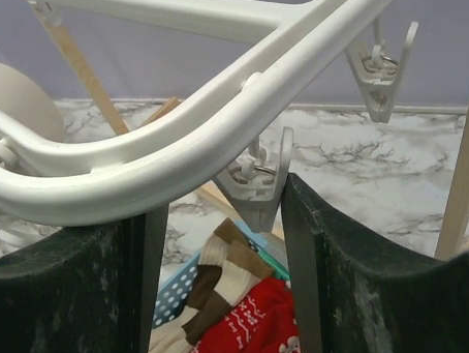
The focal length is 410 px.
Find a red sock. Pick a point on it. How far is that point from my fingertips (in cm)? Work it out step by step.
Where the fingertips would meet: pixel (221, 182), depth ≈ 14.9 cm
Red sock: pixel (224, 343), depth ≈ 46.0 cm
Forward = object depth - fingertip depth = 46.0 - 14.9 = 31.1 cm
Right of the fingertips ≈ -0.9 cm
Down from the fingertips ≈ 22.5 cm
Total distance = √(forward² + right² + down²) = √(31.1² + (-0.9)² + 22.5²) = 38.4 cm
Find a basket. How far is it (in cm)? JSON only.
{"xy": [170, 299], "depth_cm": 52.3}
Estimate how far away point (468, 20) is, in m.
0.569
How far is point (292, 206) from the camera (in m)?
0.115
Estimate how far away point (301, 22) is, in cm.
13.6
